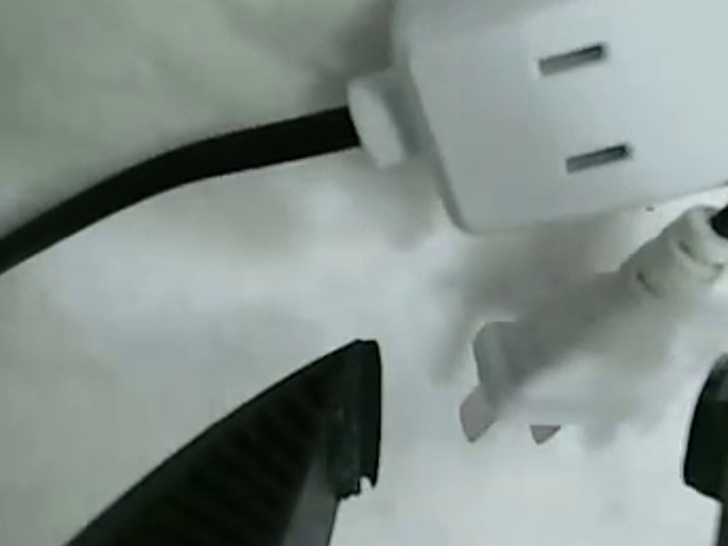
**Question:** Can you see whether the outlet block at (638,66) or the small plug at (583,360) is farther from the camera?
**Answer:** the small plug

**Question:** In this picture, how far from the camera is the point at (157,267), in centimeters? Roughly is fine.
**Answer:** 14 cm

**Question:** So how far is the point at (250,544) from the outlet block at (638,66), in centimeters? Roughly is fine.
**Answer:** 6 cm

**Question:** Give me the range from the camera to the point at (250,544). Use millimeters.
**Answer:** 96 mm

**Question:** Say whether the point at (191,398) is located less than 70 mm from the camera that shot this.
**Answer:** no

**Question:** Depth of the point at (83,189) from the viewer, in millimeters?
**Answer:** 133 mm

